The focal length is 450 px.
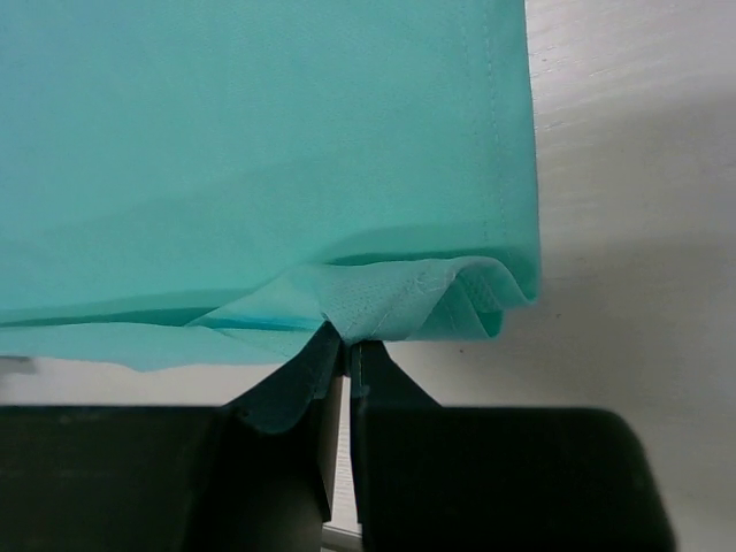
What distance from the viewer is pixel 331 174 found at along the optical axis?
0.163 metres

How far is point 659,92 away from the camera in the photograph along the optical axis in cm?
11.9

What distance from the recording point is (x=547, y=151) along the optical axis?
13.7 cm

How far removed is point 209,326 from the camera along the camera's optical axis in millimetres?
225

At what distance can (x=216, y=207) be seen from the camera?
0.192 meters

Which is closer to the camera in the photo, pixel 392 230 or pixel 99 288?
pixel 392 230

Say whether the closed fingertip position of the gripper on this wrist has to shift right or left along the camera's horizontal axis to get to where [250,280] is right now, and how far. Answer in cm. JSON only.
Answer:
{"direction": "left", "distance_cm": 4.6}

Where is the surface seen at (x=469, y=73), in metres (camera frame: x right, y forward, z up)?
(0.030, 0.132, 0.062)

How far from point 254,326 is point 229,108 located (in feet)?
0.315

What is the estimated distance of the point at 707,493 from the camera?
16.6cm

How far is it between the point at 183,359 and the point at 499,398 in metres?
0.172

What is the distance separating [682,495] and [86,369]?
36.3cm

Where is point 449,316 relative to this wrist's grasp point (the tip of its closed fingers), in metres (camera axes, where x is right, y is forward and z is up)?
(0.037, 0.021, 0.004)

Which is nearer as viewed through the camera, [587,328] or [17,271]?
[587,328]

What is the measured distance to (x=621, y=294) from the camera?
0.482 feet

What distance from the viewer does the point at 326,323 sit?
0.140 meters

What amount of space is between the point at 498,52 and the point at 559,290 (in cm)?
7.9

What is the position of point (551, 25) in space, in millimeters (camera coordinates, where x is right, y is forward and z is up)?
(50, 122, 70)

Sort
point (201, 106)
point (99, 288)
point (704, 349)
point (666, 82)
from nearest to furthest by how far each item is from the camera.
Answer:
point (666, 82) → point (704, 349) → point (201, 106) → point (99, 288)

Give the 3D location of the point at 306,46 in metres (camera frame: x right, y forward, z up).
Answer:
(-0.020, 0.147, 0.078)

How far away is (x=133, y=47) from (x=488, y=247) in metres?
0.156

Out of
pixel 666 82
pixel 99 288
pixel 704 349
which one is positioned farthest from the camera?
pixel 99 288

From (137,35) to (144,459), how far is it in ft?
0.624

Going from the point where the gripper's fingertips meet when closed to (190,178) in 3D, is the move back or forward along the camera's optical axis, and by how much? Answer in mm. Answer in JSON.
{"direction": "forward", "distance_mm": 42}

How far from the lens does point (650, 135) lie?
0.408ft

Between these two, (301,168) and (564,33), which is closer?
(564,33)

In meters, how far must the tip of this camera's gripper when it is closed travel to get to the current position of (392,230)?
0.040
